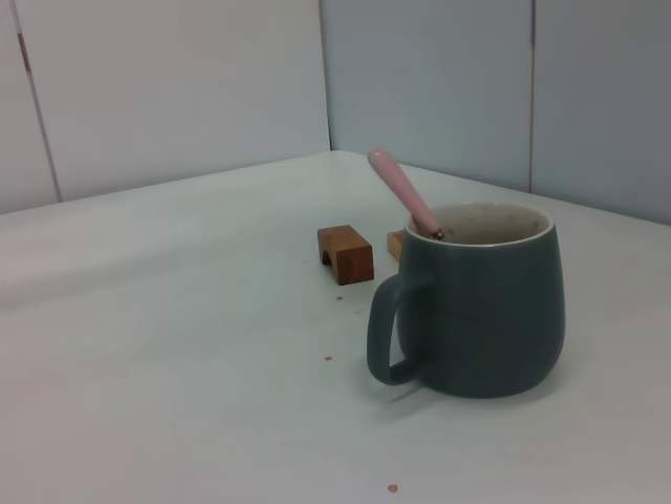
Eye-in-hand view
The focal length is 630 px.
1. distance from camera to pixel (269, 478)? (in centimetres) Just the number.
29.8
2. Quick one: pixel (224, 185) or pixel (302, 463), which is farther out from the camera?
pixel (224, 185)
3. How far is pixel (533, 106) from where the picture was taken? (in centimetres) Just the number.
67.5
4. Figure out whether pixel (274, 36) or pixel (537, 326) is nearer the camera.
pixel (537, 326)
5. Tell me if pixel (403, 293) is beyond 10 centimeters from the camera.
Yes.
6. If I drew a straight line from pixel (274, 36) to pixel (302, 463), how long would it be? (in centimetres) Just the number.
73.8
